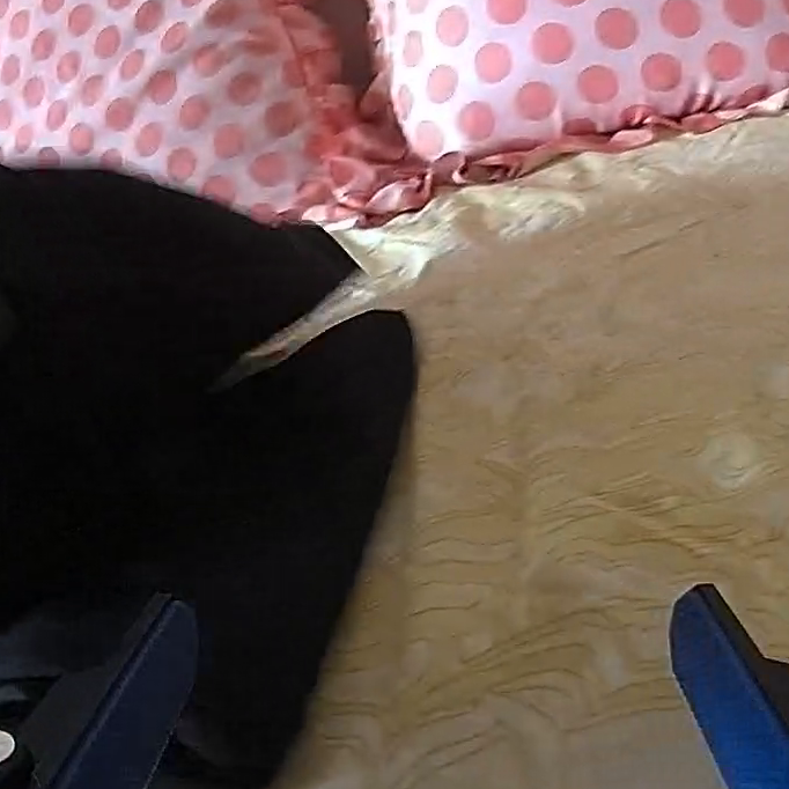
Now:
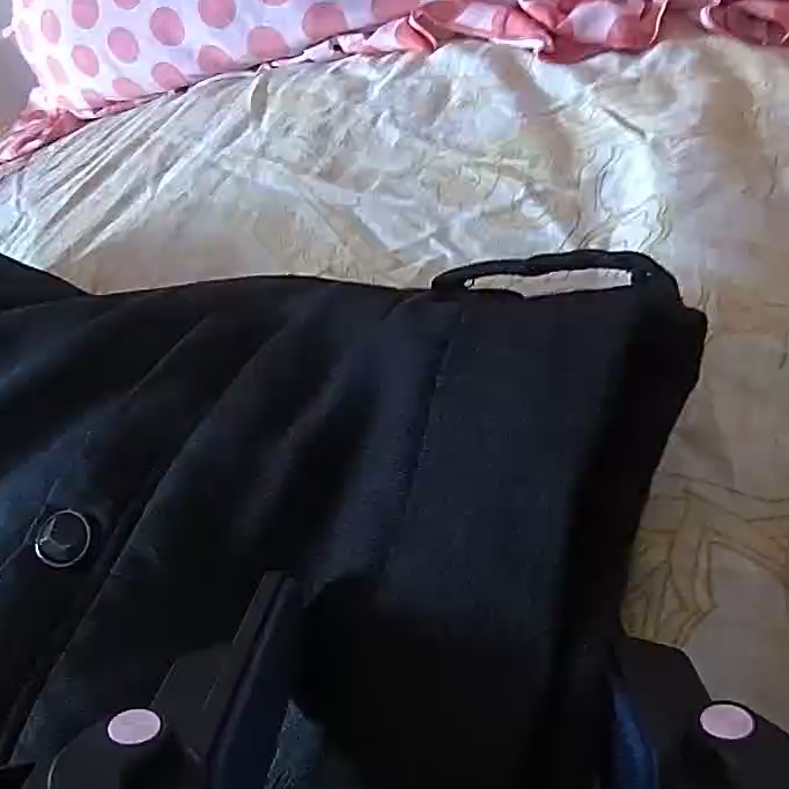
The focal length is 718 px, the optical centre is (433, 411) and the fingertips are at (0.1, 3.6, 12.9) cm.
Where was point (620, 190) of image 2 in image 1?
[408, 271]
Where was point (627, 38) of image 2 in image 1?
[410, 203]
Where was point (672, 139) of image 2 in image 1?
[436, 238]
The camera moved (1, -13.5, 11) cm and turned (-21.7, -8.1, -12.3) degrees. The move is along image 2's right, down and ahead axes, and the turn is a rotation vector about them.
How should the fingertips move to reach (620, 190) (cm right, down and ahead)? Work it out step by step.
Same point in image 1: (408, 271)
Lens distortion: noticeable, but triangulation still works here
Without the rotation = (408, 271) rotated by (21.7, 8.1, 12.3) degrees = (584, -42)
Disparity in y = -42 - 190 = -232 px
Pixels from centre = -42 - 411 = -453 px
Depth = (focal length · move down - pixels from centre · move ahead) / disparity = (718 · (-13.5) - (-453) · 11) / (-232) = (-9693 - (-4983)) / (-232) = -4710 / (-232) = 20.3 cm
Right of the camera ≈ 5.6 cm
Down from the camera ≈ -6.6 cm
From the fingertips = (right, down, depth) - fingertips = (5.6, -6.6, 20.3) - (0.1, 3.6, 12.9) = (5.5, -10.2, 7.4) cm
Between the fingers? no
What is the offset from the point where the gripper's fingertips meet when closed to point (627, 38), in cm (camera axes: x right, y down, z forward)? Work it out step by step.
Same point in image 1: (410, 203)
Lens distortion: too large to triangulate
Estimated depth ≈ 26.9 cm
Right of the camera ≈ 8.3 cm
Down from the camera ≈ -15.9 cm
From the fingertips = (right, down, depth) - fingertips = (8.3, -15.9, 26.9) - (0.1, 3.6, 12.9) = (8.2, -19.5, 14.0) cm
Between the fingers? no
